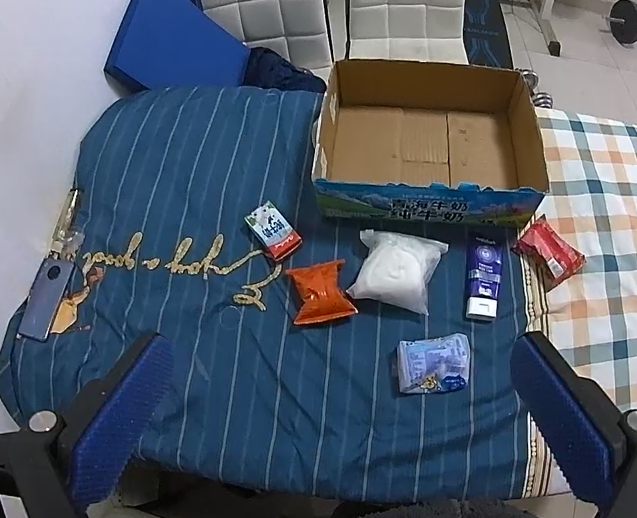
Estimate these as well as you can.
The distance separating the white soft bag at (x=394, y=273) and the red packet at (x=549, y=250) is roughly 26.4 centimetres.
The distance separating the blue cushion at (x=170, y=39) and the small milk carton at (x=273, y=230) is roughly 64.3 centimetres.
The distance separating the orange snack pack at (x=319, y=291) and the blue striped quilt at (x=177, y=186) is roughly 34.3 centimetres.
